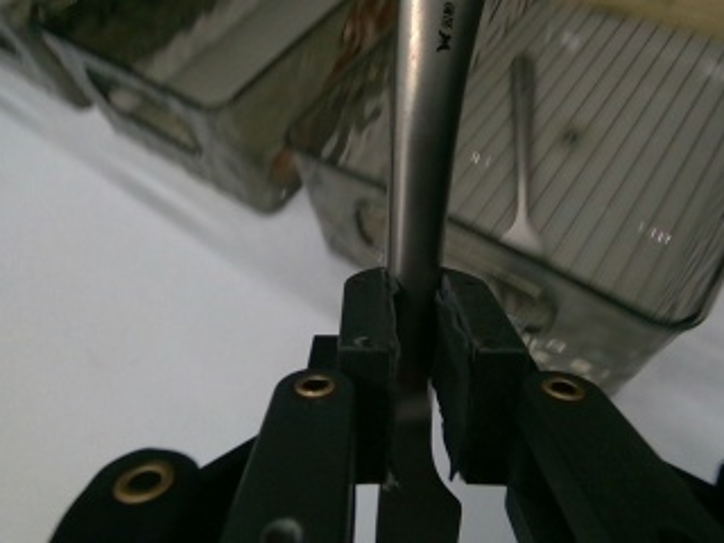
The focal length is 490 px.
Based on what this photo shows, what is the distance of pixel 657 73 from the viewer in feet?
0.931

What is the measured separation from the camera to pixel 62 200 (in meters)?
0.300

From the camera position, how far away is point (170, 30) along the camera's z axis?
34.0 cm

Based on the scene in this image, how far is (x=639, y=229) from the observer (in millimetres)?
235

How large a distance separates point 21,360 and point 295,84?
0.195 m

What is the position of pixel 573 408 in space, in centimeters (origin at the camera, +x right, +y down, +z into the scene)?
(2.8, 1.8, 6.5)

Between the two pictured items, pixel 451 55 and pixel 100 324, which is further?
pixel 100 324

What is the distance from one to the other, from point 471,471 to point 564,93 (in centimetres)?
26.8

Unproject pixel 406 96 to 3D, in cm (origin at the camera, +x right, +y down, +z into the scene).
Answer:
(0.7, -2.9, 8.0)

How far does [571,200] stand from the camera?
0.248 metres

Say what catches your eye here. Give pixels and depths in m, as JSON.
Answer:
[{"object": "metal fork", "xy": [523, 159], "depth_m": 0.264}]

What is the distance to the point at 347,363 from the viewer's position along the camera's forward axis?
7.4cm

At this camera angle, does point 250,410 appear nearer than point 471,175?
Yes

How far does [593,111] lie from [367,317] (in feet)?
0.828

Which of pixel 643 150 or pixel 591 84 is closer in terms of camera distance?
pixel 643 150

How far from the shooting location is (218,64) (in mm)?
345

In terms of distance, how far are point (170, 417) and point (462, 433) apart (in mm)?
180

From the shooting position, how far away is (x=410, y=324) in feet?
0.313
